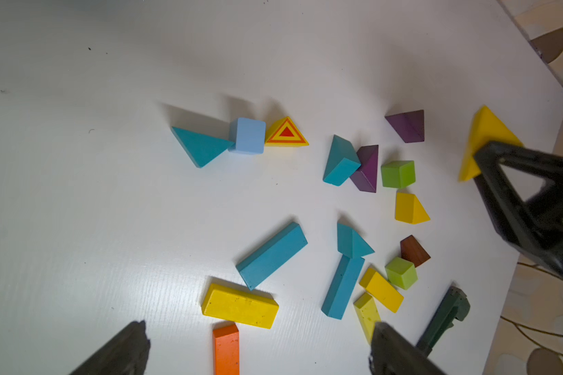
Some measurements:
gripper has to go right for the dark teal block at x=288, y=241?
Yes.
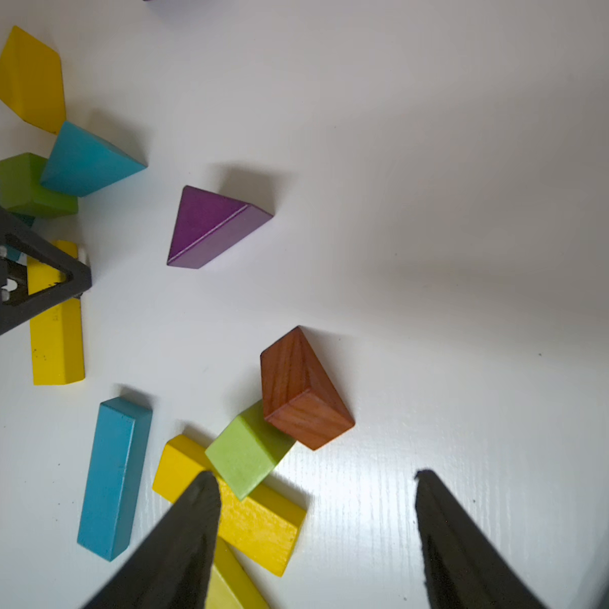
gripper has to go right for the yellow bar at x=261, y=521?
No.
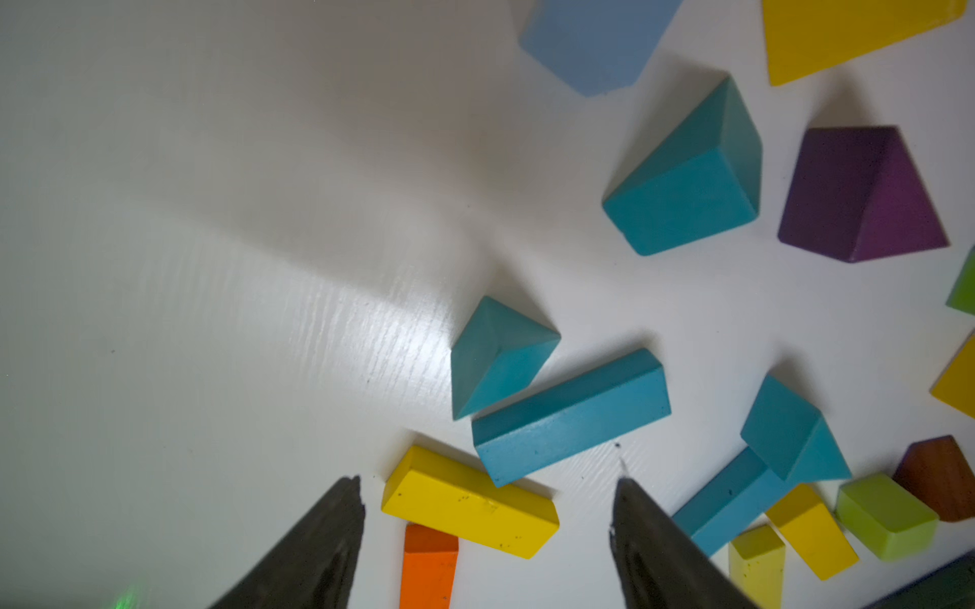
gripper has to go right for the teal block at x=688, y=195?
Yes.
